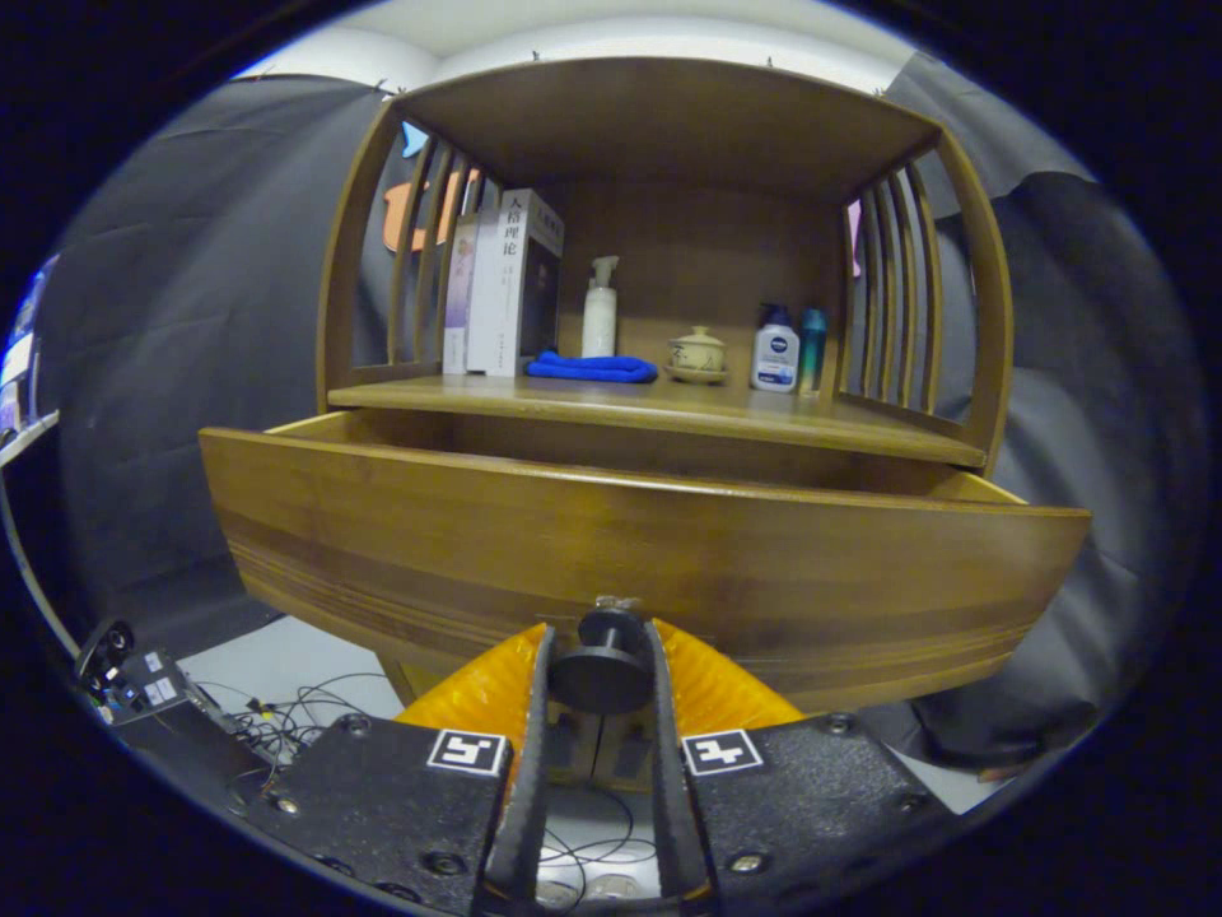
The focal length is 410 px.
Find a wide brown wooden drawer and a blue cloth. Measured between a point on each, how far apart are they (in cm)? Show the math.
Wide brown wooden drawer: at (428, 530), depth ≈ 15.0 cm
Blue cloth: at (598, 367), depth ≈ 44.9 cm
Difference in the image plane ≈ 16.7 cm
Depth difference = 44.9 - 15.0 = 29.9 cm
Straight-line distance = sqrt(difference in the image plane^2 + depth difference^2) = sqrt(16.7^2 + 29.9^2) = 34.2 cm
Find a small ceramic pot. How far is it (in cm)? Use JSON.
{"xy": [694, 352], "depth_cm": 48.9}
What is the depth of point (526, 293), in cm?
43.9
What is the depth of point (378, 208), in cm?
85.8
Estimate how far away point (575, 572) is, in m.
0.14
